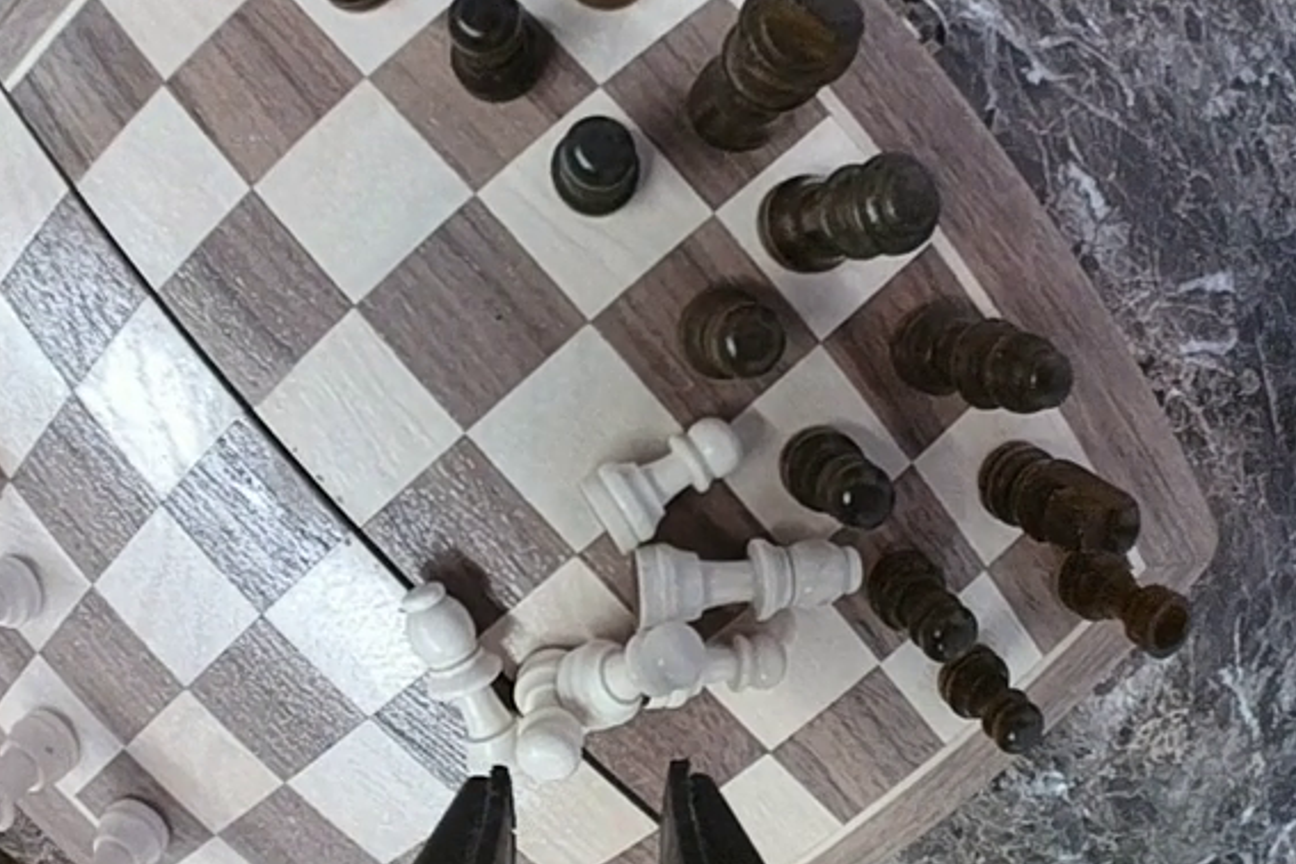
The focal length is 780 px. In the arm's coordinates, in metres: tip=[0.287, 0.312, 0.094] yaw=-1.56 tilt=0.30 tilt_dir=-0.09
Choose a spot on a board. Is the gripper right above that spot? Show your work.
Board: pixel (257, 307)
Going straight down, the gripper lands at: (580, 675)
Error right in the image ≈ -0.059 m
Error up in the image ≈ 0.065 m
Image right, in the arm's axes = (cos(yaw), sin(yaw)) = (cos(-1.56), sin(-1.56)) = (0.011, -1.000)
Image up, in the arm's axes = (-sin(yaw), cos(yaw)) = (1.000, 0.011)
Move = error right × image right + error up × image up = -0.059 × (0.011, -1.000) + 0.065 × (1.000, 0.011) = (0.064, 0.060) m
Goal = tip + move = (0.287, 0.312) + (0.064, 0.060) = (0.351, 0.372) m
Length of the move = √(0.064² + 0.060²) = 0.088 m
Lined up (within 0.02 m)? 0.088 ≥ 0.02, so no
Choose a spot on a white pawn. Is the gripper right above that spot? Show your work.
White pawn: pixel (629, 494)
Going straight down, the gripper lands at: (580, 675)
Error right in the image ≈ 0.008 m
Error up in the image ≈ 0.032 m
Image right, in the arm's axes = (cos(yaw), sin(yaw)) = (cos(-1.56), sin(-1.56)) = (0.011, -1.000)
Image up, in the arm's axes = (-sin(yaw), cos(yaw)) = (1.000, 0.011)
Move = error right × image right + error up × image up = 0.008 × (0.011, -1.000) + 0.032 × (1.000, 0.011) = (0.032, -0.008) m
Goal = tip + move = (0.287, 0.312) + (0.032, -0.008) = (0.319, 0.304) m
Length of the move = √(0.032² + (-0.008)²) = 0.033 m
Lined up (within 0.02 m)? 0.033 ≥ 0.02, so no
